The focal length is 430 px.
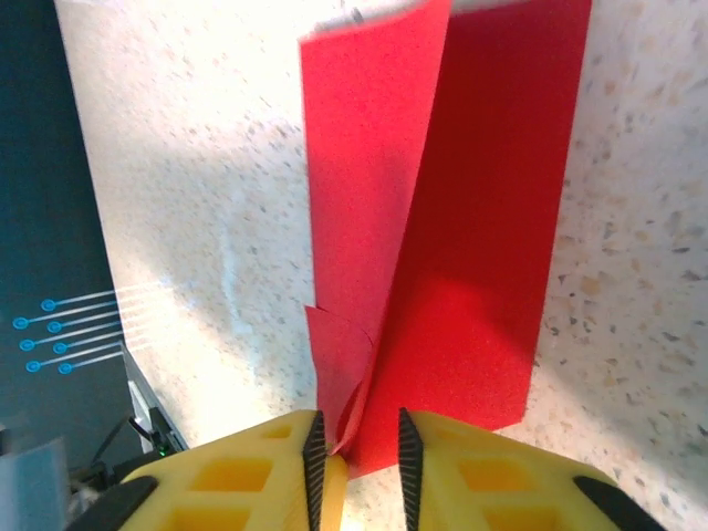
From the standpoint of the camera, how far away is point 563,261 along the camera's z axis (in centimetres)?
9.3

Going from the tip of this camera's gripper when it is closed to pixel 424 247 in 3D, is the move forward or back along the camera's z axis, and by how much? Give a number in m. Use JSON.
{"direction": "forward", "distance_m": 0.026}

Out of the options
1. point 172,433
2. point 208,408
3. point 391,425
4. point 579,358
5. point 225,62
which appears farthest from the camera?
point 172,433

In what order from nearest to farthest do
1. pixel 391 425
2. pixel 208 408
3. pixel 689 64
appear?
1. pixel 689 64
2. pixel 391 425
3. pixel 208 408

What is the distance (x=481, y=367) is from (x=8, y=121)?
2.400 ft

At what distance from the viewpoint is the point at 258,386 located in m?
0.256

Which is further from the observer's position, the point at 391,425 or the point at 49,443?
the point at 391,425

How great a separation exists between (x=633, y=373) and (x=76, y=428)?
86.4 centimetres

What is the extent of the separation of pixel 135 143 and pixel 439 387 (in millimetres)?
354

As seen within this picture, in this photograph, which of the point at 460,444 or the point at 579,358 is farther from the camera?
the point at 579,358

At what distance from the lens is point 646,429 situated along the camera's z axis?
86 mm

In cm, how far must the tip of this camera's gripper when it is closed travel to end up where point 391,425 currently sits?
5.9

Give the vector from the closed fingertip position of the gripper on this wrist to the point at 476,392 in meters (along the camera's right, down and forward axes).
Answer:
(0.031, -0.002, 0.024)

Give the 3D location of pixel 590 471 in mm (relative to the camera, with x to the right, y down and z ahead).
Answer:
(34, 29, 62)

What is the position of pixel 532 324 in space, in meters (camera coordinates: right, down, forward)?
(0.041, 0.013, 0.101)

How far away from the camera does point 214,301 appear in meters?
0.288

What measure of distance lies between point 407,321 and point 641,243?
0.216 feet

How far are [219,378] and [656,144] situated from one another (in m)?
0.302

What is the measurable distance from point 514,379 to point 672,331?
38 millimetres

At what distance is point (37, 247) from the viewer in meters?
0.636

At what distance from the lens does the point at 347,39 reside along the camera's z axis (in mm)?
132

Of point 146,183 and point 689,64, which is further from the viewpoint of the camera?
point 146,183

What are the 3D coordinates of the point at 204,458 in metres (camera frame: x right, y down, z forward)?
(-0.024, 0.030, 0.068)

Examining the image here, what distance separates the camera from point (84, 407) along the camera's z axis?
28.50 inches

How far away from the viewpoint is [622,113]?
7.8cm

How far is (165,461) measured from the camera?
67mm

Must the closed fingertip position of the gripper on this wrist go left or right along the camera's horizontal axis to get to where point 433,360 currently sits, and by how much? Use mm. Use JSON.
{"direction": "right", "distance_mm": 21}
